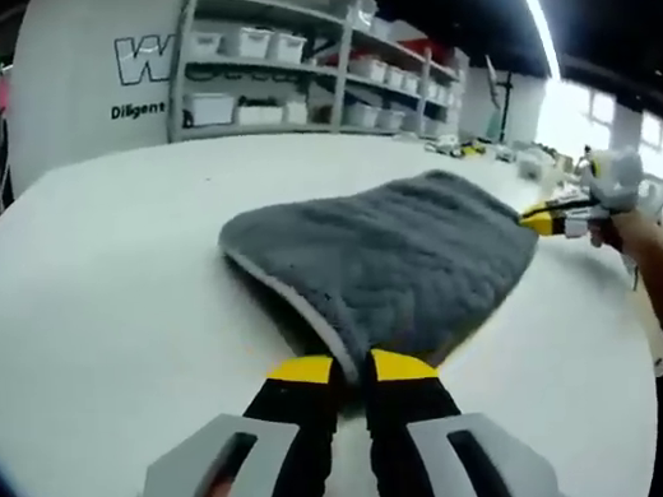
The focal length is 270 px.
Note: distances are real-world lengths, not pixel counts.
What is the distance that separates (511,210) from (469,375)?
27.4 cm

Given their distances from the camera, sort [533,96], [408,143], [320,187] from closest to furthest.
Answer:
[320,187]
[408,143]
[533,96]

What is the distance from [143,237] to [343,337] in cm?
23.9

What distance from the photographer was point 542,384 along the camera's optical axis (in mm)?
117

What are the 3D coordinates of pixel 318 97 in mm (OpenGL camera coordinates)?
(-189, 1873, -3028)

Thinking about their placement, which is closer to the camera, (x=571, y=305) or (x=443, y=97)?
(x=571, y=305)

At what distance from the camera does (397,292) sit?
15.7 centimetres

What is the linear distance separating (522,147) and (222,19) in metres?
3.501

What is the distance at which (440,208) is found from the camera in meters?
0.287

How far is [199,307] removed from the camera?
167 millimetres

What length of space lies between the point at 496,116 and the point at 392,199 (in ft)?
7.205

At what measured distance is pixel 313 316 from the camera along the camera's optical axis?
0.429ft

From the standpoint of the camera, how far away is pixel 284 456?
0.191 feet

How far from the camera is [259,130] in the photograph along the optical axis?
2.260m

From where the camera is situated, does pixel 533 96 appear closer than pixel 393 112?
No

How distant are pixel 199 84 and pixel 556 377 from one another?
2.921m

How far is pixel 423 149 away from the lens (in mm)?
1123

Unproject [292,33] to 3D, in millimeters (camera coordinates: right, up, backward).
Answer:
(-479, 2379, -2329)

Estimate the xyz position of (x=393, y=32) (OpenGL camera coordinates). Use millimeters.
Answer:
(941, 3450, -3271)

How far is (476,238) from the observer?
0.235m

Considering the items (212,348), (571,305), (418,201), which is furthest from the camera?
(418,201)

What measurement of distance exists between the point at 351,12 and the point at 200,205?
2.865 meters

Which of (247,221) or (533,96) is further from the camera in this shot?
(533,96)
